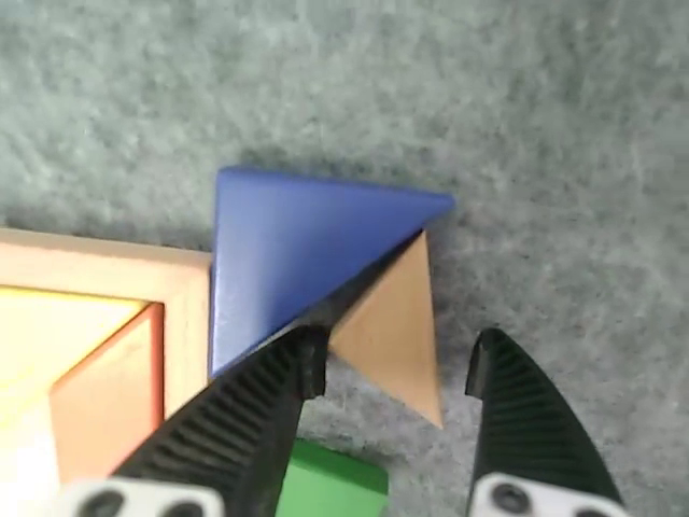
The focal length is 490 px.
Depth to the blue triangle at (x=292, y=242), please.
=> 106 millimeters
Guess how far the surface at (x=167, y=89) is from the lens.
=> 104 millimeters
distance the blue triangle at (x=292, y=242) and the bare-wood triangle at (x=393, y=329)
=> 30 millimeters
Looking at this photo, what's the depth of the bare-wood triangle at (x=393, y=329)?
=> 110 millimeters
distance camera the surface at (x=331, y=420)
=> 131 millimeters
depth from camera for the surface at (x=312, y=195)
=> 103 millimeters
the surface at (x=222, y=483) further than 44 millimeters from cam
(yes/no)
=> Yes
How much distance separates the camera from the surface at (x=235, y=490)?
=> 77 millimeters
